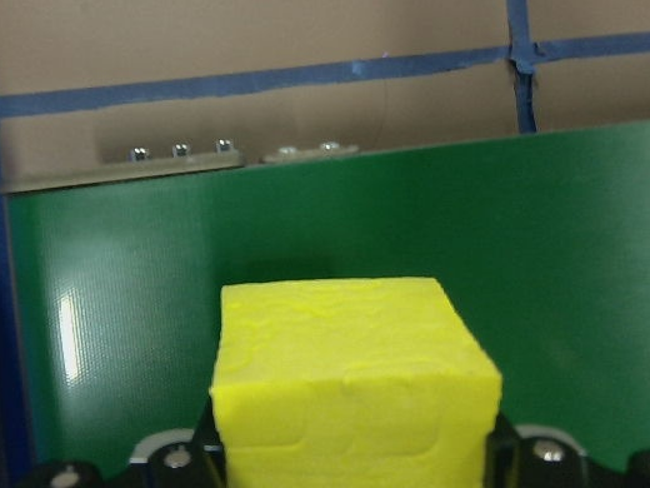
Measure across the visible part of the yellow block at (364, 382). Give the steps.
True size ≈ 5.9 cm
Edge pixels: (213, 382), (500, 382)
Size in pixels = 500 − 213 = 287 px
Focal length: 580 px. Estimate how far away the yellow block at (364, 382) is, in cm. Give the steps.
Depth = focal length × true size / size in pixels = 580 × 5.9 / 287 = 11.9 cm
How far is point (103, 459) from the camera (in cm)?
18.5
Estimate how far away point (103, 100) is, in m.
0.25
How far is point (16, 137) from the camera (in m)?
0.25
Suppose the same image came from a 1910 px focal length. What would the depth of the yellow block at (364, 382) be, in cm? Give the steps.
Depth = focal length × true size / size in pixels = 1910 × 5.9 / 287 = 39.3 cm
